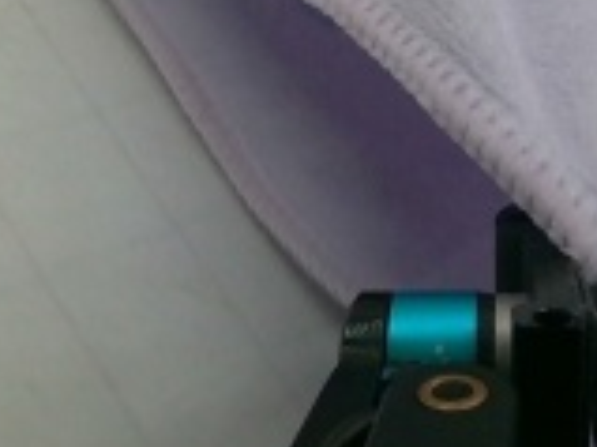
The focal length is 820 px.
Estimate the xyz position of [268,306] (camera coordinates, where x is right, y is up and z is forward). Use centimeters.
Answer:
(-0.4, -1.2, 12.6)

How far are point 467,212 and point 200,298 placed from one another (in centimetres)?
4.4

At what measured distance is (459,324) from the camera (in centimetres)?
8.1

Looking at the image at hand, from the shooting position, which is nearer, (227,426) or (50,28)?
(227,426)

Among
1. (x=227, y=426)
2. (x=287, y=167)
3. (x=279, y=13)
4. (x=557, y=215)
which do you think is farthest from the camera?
(x=279, y=13)

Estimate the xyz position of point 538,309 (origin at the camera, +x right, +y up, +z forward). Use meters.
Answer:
(0.024, -0.009, 0.078)

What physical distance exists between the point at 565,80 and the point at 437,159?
1.09 inches

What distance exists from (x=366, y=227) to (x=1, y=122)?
0.184 feet

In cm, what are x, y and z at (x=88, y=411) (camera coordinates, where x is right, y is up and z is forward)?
(-2.5, -2.4, 11.2)

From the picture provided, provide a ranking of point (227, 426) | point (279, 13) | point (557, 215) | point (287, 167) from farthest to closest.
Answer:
point (279, 13)
point (287, 167)
point (227, 426)
point (557, 215)

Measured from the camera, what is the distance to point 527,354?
76mm

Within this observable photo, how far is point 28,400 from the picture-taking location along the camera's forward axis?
0.365 feet

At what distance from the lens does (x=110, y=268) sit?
124mm

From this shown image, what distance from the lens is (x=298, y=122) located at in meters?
0.142

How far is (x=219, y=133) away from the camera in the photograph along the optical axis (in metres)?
0.142

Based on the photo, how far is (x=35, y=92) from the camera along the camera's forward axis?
0.139 metres

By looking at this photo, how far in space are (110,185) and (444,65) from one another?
0.055 metres

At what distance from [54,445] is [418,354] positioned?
5.1 centimetres

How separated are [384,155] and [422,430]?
78mm

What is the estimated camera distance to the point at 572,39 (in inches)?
6.05

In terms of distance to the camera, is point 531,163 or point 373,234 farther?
point 373,234

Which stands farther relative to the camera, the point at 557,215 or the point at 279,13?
the point at 279,13

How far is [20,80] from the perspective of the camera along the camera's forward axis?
14.0 cm
